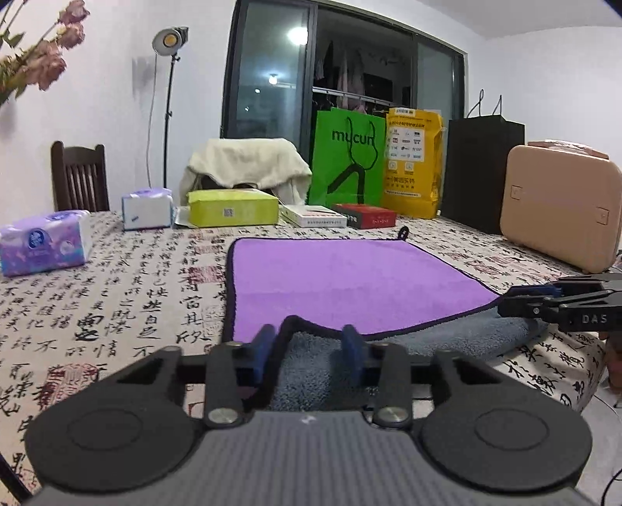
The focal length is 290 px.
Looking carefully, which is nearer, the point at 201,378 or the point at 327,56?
the point at 201,378

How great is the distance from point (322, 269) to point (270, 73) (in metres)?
2.174

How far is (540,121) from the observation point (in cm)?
195.2

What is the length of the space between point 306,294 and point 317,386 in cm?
14.4

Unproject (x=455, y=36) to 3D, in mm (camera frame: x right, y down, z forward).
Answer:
(1554, -2371, 2104)

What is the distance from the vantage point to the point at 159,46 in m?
1.195

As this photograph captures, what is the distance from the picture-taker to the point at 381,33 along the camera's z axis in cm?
210.8

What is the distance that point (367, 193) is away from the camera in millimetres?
753

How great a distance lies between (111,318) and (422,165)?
2.591ft

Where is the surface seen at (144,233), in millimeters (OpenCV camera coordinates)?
(-294, -47, 456)

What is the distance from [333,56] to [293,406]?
149.67 inches

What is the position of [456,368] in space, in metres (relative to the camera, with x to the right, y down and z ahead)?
(0.047, 0.034, 0.080)

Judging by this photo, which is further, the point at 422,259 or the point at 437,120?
the point at 437,120

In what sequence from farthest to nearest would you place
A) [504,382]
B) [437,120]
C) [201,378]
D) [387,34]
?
[387,34] → [437,120] → [201,378] → [504,382]

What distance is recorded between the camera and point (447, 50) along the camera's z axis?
219.8 cm

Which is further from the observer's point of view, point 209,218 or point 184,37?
point 184,37

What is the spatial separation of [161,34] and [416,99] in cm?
220.3

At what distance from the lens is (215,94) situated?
1.727m

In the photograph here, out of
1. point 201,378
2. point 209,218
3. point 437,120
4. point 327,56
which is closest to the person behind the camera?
point 201,378

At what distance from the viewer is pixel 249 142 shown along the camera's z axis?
4.717 feet

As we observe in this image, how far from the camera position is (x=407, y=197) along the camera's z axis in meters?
0.781

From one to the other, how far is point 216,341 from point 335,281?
0.149 m

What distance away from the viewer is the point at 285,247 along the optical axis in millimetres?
401
